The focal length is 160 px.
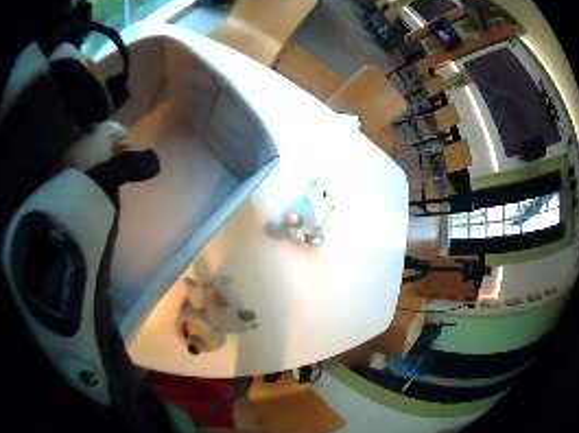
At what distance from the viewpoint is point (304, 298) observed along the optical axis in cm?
36.8

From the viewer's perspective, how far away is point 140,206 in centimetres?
21.0

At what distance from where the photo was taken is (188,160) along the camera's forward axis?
0.25 metres

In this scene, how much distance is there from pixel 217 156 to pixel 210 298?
262mm

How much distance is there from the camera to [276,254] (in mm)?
340

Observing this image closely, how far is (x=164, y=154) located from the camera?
228 mm

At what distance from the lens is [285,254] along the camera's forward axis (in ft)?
1.15

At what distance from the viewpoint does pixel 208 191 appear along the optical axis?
26.7cm

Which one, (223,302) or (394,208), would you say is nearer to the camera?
(223,302)

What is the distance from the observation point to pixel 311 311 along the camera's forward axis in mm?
376

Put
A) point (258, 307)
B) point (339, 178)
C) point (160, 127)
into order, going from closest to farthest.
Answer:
1. point (160, 127)
2. point (258, 307)
3. point (339, 178)

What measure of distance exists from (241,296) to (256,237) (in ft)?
0.40

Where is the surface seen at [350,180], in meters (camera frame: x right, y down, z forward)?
(0.180, -0.104, 0.461)

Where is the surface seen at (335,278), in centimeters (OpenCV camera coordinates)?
(12.0, 16.5, 41.5)

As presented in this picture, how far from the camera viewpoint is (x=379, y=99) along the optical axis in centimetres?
63.8

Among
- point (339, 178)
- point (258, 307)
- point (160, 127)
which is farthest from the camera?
point (339, 178)

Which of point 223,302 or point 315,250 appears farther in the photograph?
point 315,250

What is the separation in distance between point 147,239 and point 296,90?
0.49 m

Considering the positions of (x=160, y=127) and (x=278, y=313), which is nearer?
(x=160, y=127)

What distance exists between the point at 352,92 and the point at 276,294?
0.90 m

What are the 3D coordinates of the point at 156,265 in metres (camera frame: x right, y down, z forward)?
(-0.216, 0.085, 0.216)

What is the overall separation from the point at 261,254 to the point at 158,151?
0.27 m

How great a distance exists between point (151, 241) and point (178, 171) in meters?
0.13
